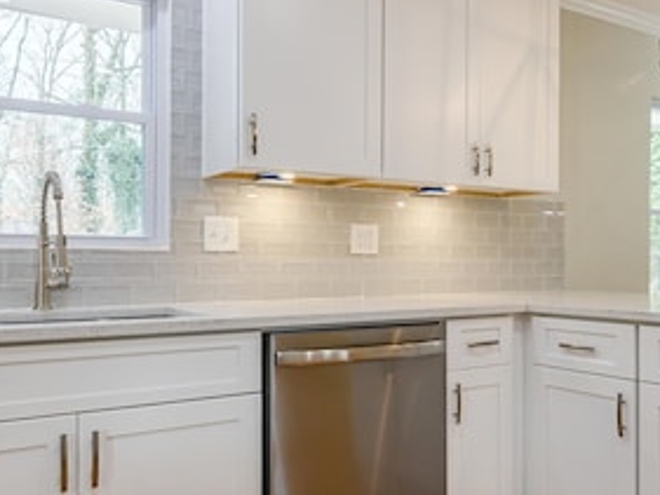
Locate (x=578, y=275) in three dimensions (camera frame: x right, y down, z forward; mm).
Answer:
(1292, 149, 3497)

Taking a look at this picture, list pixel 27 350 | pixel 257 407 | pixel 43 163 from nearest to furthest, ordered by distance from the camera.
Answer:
pixel 27 350, pixel 257 407, pixel 43 163

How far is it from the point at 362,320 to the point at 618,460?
94 centimetres

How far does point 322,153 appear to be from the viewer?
2345mm

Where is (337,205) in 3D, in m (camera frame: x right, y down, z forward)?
(0.03, -0.17, 2.72)

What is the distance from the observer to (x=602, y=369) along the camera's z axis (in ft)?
7.12

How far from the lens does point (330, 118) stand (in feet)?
7.74

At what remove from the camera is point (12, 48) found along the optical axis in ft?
7.24

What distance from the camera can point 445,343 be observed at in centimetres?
223

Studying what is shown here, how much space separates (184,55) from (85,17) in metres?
0.34

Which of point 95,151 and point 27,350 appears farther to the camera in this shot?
point 95,151

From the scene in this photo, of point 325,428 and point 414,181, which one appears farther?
point 414,181

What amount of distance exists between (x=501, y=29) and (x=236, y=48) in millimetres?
1177

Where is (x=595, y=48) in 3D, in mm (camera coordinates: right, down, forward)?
(1390, -1040, 3560)

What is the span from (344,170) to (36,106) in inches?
40.1

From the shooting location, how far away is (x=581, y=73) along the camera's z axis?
3.51m

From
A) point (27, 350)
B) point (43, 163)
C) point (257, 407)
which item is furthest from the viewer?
point (43, 163)

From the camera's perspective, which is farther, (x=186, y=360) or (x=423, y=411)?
(x=423, y=411)

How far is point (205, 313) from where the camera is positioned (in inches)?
79.8

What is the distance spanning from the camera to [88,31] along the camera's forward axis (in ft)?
7.63

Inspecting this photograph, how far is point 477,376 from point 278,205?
3.17ft

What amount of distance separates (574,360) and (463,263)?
35.3 inches

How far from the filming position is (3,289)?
82.0 inches
